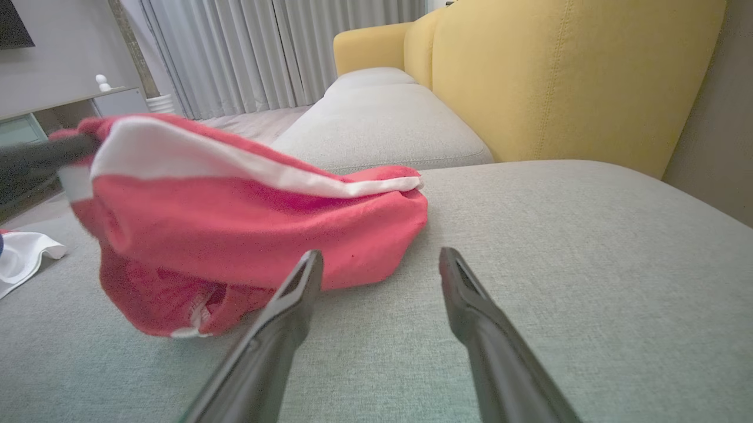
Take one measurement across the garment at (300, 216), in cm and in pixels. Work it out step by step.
Actual size: about 22.9 cm
Edges: (88, 230), (427, 208)
Size in pixels = sqrt((427 - 88)^2 + (230 - 208)^2) = 340 px
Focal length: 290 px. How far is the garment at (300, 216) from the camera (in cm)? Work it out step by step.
Distance = focal length * actual size / size in pixels = 290 * 22.9 / 340 = 19.5 cm
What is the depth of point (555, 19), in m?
0.46
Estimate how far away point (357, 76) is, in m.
2.01
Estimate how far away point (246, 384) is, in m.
0.06
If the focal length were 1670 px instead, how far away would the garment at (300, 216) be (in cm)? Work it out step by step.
Distance = focal length * actual size / size in pixels = 1670 * 22.9 / 340 = 112.5 cm
